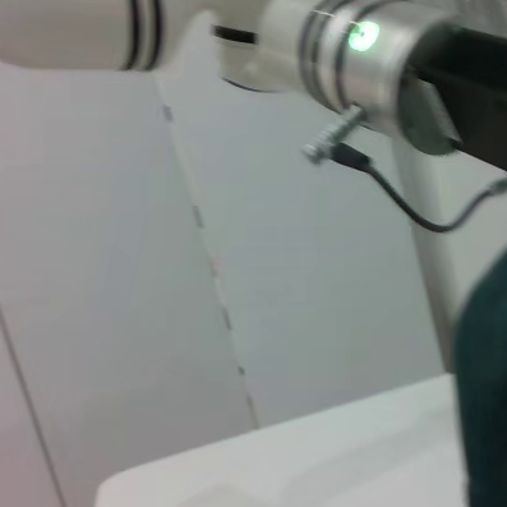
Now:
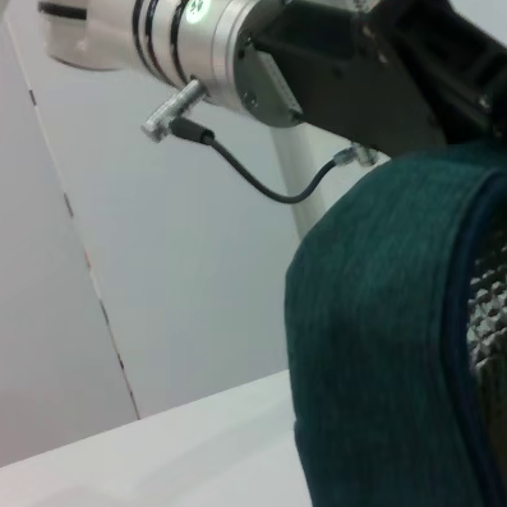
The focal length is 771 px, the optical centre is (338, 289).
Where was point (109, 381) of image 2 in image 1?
[229, 385]
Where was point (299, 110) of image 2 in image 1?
[459, 140]
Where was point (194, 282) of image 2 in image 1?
[313, 293]
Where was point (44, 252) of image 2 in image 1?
[174, 260]
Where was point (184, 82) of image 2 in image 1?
[345, 107]
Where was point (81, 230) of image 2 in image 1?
[209, 240]
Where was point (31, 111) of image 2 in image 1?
[168, 127]
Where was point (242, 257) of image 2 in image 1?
[360, 269]
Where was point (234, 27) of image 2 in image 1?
[400, 57]
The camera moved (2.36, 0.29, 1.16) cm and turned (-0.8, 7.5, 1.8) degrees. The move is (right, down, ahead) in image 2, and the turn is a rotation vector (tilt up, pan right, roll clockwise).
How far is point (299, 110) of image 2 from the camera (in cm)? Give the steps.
Same point in image 1: (459, 140)
Lens distortion: small
Corrected for the turn = (459, 140) rotated by (0.8, -7.5, -1.8) degrees = (352, 128)
Shift in x = 352 - 299 = 53 px
Pixels from centre = 352 - 338 = 14 px
Depth = (focal length * move right - pixels from centre * move ahead) / shift = (771 * 2.36 - 14 * 1.16) / 53 = (1819.56 - 16.24) / 53 = 1803.32 / 53 = 34.0 cm
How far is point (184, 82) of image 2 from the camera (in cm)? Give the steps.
Same point in image 1: (345, 107)
Lens distortion: small
Corrected for the turn = (345, 107) rotated by (0.8, -7.5, -1.8) degrees = (237, 96)
Shift in x = 237 - 184 = 53 px
Pixels from centre = 237 - 338 = -101 px
Depth = (focal length * move right - pixels from centre * move ahead) / shift = (771 * 2.36 - (-101) * 1.16) / 53 = (1819.56 - (-117.16)) / 53 = 1936.72 / 53 = 36.5 cm
